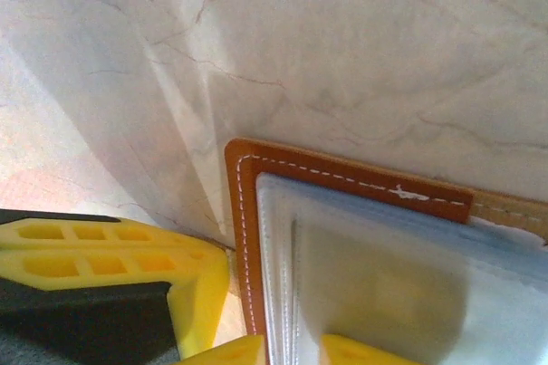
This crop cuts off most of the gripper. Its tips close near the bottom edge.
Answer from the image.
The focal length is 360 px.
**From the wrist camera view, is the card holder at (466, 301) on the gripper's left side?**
no

